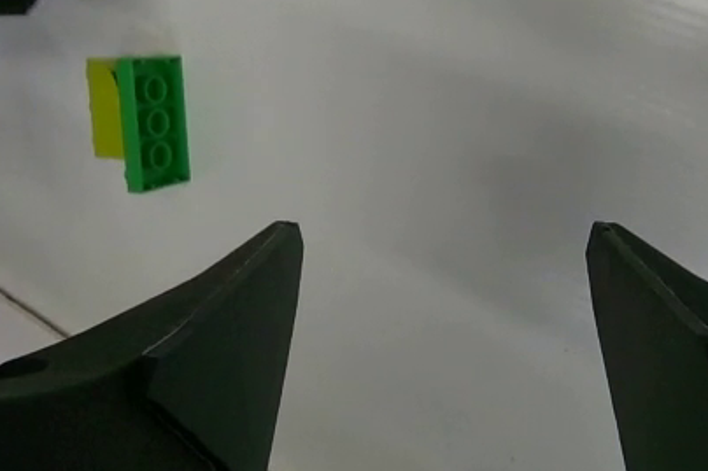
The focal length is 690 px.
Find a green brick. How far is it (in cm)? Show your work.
Pixel: (153, 109)
Edges: (147, 58), (158, 188)
Span in the image = √((158 - 147)² + (188 - 58)²) = 130 px
Physical span ≈ 6.2 cm
Distance = focal length · physical span / span in the image = 690 · 6.2 / 130 = 32.9 cm
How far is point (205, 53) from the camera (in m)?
0.33
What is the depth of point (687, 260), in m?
0.26
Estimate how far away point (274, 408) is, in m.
0.13
